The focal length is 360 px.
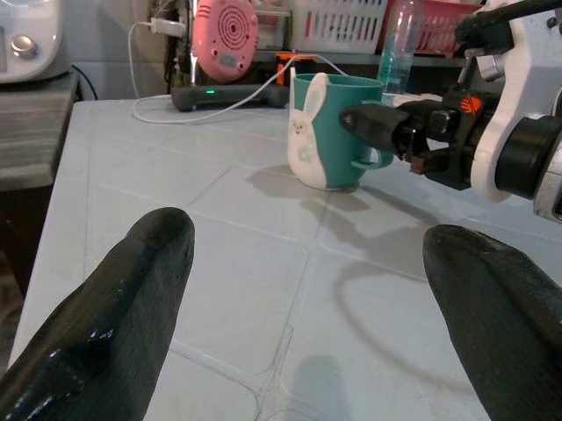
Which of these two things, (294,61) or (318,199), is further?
(294,61)

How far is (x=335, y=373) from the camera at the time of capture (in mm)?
162

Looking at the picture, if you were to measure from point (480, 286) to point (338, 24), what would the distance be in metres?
0.785

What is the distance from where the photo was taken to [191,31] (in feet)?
2.065

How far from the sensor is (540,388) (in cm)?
6.1

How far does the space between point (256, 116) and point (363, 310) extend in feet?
1.435

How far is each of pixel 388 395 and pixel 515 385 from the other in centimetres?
10.1

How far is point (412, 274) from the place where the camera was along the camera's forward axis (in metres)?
0.230

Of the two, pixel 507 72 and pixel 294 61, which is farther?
pixel 294 61

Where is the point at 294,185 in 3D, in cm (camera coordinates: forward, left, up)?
(34.3, -0.9, 2.4)

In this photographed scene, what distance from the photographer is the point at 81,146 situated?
16.16 inches

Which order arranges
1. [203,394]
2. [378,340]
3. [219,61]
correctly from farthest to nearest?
1. [219,61]
2. [378,340]
3. [203,394]

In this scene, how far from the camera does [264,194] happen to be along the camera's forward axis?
32.1 cm

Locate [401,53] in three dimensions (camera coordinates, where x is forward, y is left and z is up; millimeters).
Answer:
(767, -252, 338)

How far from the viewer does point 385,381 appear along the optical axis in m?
0.160

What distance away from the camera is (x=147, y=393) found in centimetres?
7.3

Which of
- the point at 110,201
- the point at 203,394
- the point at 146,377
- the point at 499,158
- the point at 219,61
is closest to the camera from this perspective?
the point at 146,377

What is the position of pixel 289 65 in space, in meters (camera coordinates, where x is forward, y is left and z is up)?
(0.656, -0.008, 0.267)

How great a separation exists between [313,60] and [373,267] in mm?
537

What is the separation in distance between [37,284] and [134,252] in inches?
6.83

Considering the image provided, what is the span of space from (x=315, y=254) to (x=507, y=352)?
178mm

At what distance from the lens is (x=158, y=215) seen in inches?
3.61

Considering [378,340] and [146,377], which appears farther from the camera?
[378,340]
